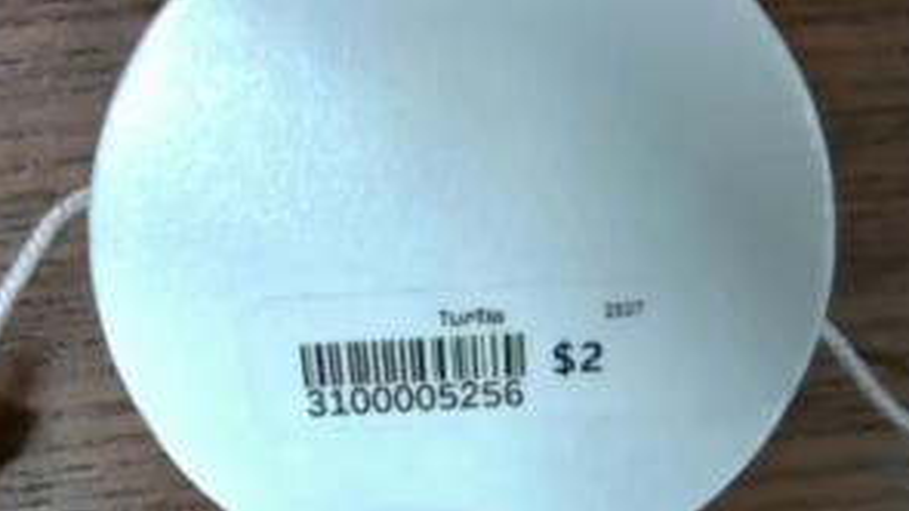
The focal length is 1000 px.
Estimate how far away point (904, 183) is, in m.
0.08
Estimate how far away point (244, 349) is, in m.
0.07
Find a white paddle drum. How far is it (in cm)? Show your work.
Pixel: (466, 173)
Edge pixels: (94, 210), (830, 234)
Size in pixels = sqrt((830 - 94)^2 + (234 - 210)^2) = 736 px
Actual size: about 4.7 cm
Depth = focal length * actual size / size in pixels = 1000 * 4.7 / 736 = 6.4 cm
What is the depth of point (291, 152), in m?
0.06
